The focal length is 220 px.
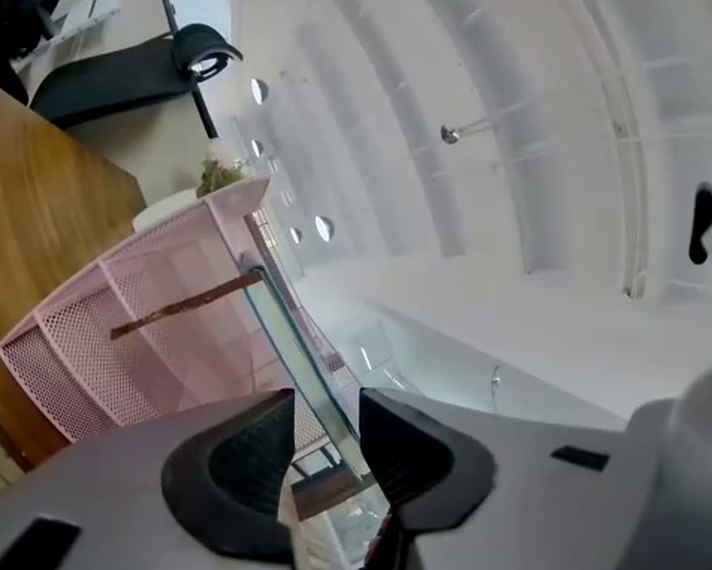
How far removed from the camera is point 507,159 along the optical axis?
200.5 centimetres

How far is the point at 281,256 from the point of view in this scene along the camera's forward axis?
6.675 meters

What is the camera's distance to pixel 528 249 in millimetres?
2291

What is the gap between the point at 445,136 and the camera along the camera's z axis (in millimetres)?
1835
